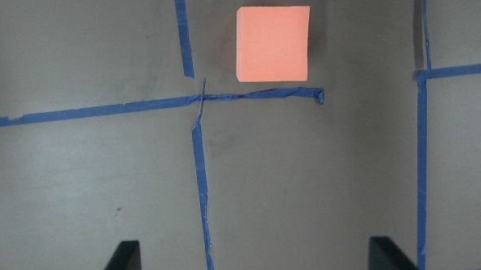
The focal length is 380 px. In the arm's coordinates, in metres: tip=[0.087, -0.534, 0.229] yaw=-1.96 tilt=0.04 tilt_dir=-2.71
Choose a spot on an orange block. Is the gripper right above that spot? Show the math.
Orange block: at (272, 32)
Going straight down, the gripper lands at: (231, 138)
Error right in the picture: about 0.035 m
Error up in the picture: about 0.103 m
Picture right, in the arm's axes = (cos(yaw), sin(yaw)) = (cos(-1.96), sin(-1.96)) = (-0.379, -0.925)
Picture up, in the arm's axes = (-sin(yaw), cos(yaw)) = (0.925, -0.379)
Move = error right * picture right + error up * picture up = 0.035 * (-0.379, -0.925) + 0.103 * (0.925, -0.379) = (0.082, -0.071) m
New position = tip + move = (0.087, -0.534) + (0.082, -0.071) = (0.169, -0.605) m
Length of the move = sqrt(0.082^2 + (-0.071)^2) = 0.108 m
Lined up (within 0.02 m)? 0.108 >= 0.02, so no
